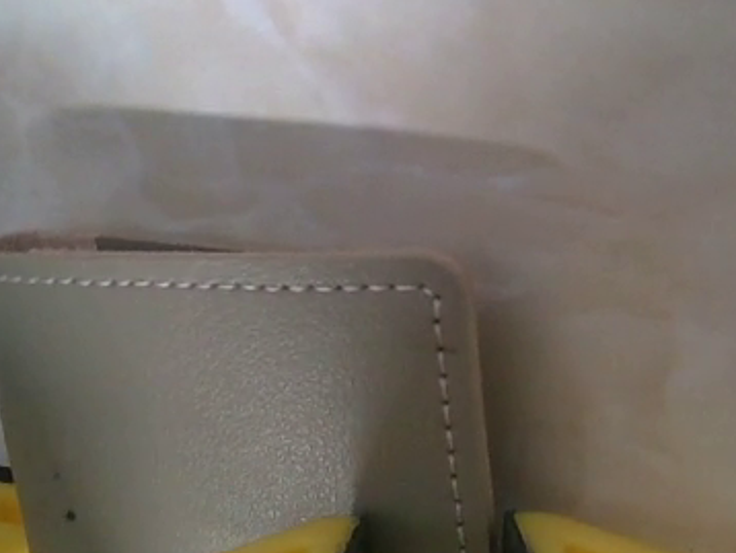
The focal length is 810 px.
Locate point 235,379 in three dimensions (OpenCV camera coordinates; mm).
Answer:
(-15, 12, 95)

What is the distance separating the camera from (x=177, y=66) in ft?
0.35

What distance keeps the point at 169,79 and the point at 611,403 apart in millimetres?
70

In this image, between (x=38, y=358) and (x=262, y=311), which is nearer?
(x=262, y=311)

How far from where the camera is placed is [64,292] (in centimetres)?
10.7

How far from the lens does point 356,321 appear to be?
3.36 inches

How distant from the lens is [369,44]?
3.54 inches

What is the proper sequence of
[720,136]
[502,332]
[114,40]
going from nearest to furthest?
[720,136]
[502,332]
[114,40]

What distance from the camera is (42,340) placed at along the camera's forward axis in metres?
0.11

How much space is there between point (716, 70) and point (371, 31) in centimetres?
3.7

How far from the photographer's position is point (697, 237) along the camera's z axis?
76 millimetres

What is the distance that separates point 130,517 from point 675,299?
3.09 inches

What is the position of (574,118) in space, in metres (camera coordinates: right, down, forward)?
(0.021, -0.016, 0.079)

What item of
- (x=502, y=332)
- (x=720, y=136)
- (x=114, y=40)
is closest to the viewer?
(x=720, y=136)

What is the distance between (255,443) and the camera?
0.10 m

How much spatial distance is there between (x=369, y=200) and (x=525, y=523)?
1.60 inches

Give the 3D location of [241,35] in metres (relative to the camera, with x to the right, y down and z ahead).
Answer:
(-0.015, -0.030, 0.100)

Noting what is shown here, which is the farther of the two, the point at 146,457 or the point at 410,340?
the point at 146,457

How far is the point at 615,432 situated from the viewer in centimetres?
8.8

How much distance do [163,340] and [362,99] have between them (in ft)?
0.12

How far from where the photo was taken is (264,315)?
0.297ft

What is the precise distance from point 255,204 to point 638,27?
55 mm

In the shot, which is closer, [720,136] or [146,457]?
[720,136]
